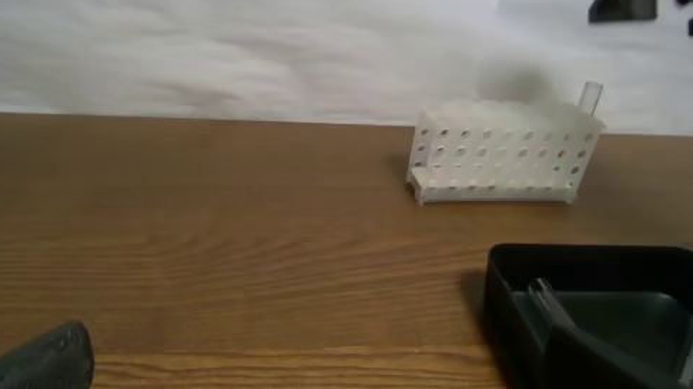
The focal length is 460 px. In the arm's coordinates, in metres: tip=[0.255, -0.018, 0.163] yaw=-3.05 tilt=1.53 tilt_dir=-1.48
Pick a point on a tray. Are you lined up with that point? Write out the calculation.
Tray: pixel (639, 329)
Spot straight below the gripper: below the picture
Error right in the picture ~ 0.250 m
Error up in the picture ~ 0.184 m
Picture right, in the arm's axes = (cos(yaw), sin(yaw)) = (cos(-3.05), sin(-3.05)) = (-0.996, -0.091)
Picture up, in the arm's axes = (-sin(yaw), cos(yaw)) = (0.091, -0.996)
Move = error right * picture right + error up * picture up = 0.250 * (-0.996, -0.091) + 0.184 * (0.091, -0.996) = (-0.232, -0.206) m
Goal = tip + move = (0.255, -0.018) + (-0.232, -0.206) = (0.023, -0.224) m
Length of the move = sqrt((-0.232)**2 + (-0.206)**2) = 0.310 m
Lined up (within 0.02 m)? 0.310 >= 0.02, so no
